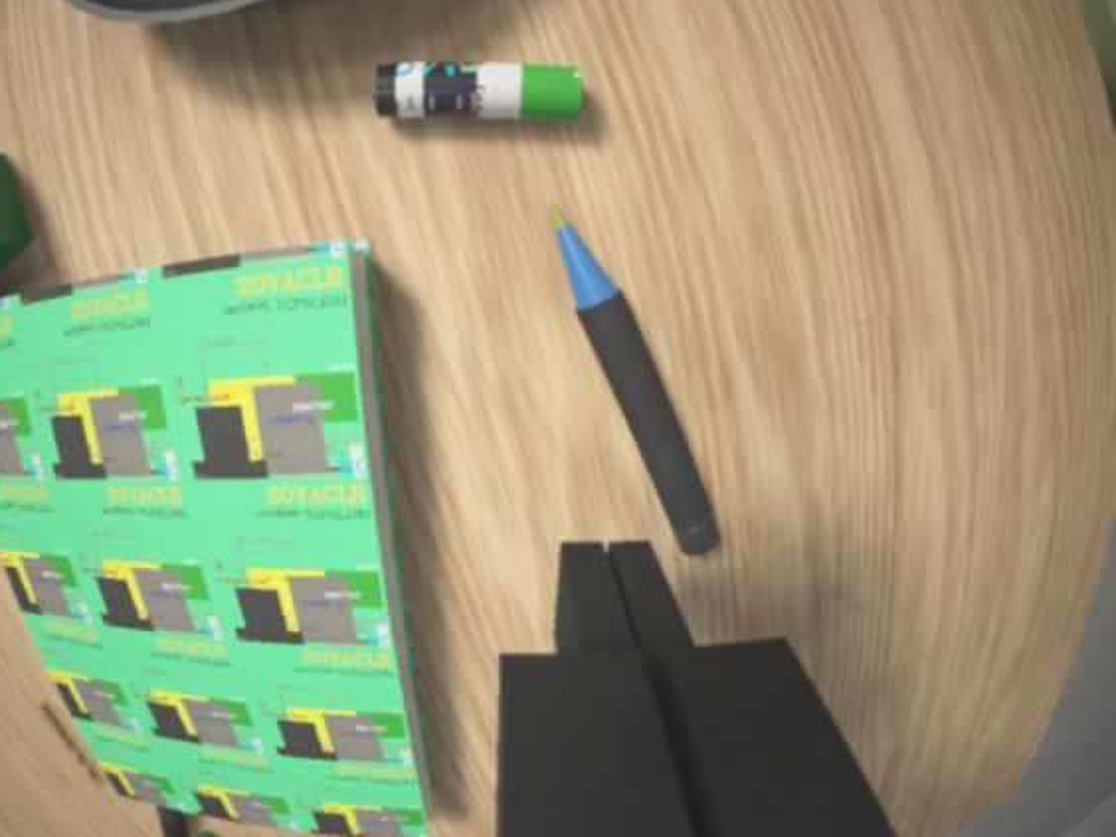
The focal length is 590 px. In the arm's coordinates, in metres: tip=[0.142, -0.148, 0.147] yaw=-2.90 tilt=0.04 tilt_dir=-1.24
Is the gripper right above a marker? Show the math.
Marker: at (640, 394)
Spot straight below the gripper: (564, 465)
Error right in the picture ≈ 0.017 m
Error up in the picture ≈ 0.025 m
Picture right, in the arm's axes = (cos(yaw), sin(yaw)) = (cos(-2.90), sin(-2.90)) = (-0.971, -0.239)
Picture up, in the arm's axes = (-sin(yaw), cos(yaw)) = (0.239, -0.971)
Move = error right · picture right + error up · picture up = 0.017 · (-0.971, -0.239) + 0.025 · (0.239, -0.971) = (-0.011, -0.028) m
Target = tip + move = (0.142, -0.148) + (-0.011, -0.028) = (0.131, -0.176) m
Distance to move = √((-0.011)² + (-0.028)²) = 0.030 m
Lined up (within 0.02 m)? 0.030 ≥ 0.02, so no
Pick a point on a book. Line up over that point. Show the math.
Book: at (208, 531)
Spot straight below the gripper: (564, 465)
Error right in the picture ≈ -0.097 m
Error up in the picture ≈ -0.011 m
Picture right, in the arm's axes = (cos(yaw), sin(yaw)) = (cos(-2.90), sin(-2.90)) = (-0.971, -0.239)
Picture up, in the arm's axes = (-sin(yaw), cos(yaw)) = (0.239, -0.971)
Move = error right · picture right + error up · picture up = -0.097 · (-0.971, -0.239) + (-0.011) · (0.239, -0.971) = (0.092, 0.034) m
Target = tip + move = (0.142, -0.148) + (0.092, 0.034) = (0.234, -0.114) m
Distance to move = √(0.092² + 0.034²) = 0.098 m
Lined up to begin with (within 0.02 m)? 0.098 ≥ 0.02, so no
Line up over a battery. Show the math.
Battery: at (477, 90)
Spot straight below the gripper: (564, 465)
Error right in the picture ≈ -0.024 m
Error up in the picture ≈ 0.099 m
Picture right, in the arm's axes = (cos(yaw), sin(yaw)) = (cos(-2.90), sin(-2.90)) = (-0.971, -0.239)
Picture up, in the arm's axes = (-sin(yaw), cos(yaw)) = (0.239, -0.971)
Move = error right · picture right + error up · picture up = -0.024 · (-0.971, -0.239) + 0.099 · (0.239, -0.971) = (0.047, -0.090) m
Target = tip + move = (0.142, -0.148) + (0.047, -0.090) = (0.189, -0.238) m
Distance to move = √(0.047² + (-0.090)²) = 0.102 m
Lined up to begin with (within 0.02 m)? 0.102 ≥ 0.02, so no
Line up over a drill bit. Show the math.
Drill bit: at (66, 741)
Spot straight below the gripper: (564, 465)
Error right in the picture ≈ -0.233 m
Error up in the picture ≈ -0.156 m
Picture right, in the arm's axes = (cos(yaw), sin(yaw)) = (cos(-2.90), sin(-2.90)) = (-0.971, -0.239)
Picture up, in the arm's axes = (-sin(yaw), cos(yaw)) = (0.239, -0.971)
Move = error right · picture right + error up · picture up = -0.233 · (-0.971, -0.239) + (-0.156) · (0.239, -0.971) = (0.189, 0.207) m
Target = tip + move = (0.142, -0.148) + (0.189, 0.207) = (0.331, 0.059) m
Distance to move = √(0.189² + 0.207²) = 0.280 m
Lined up to begin with (within 0.02 m)? 0.280 ≥ 0.02, so no
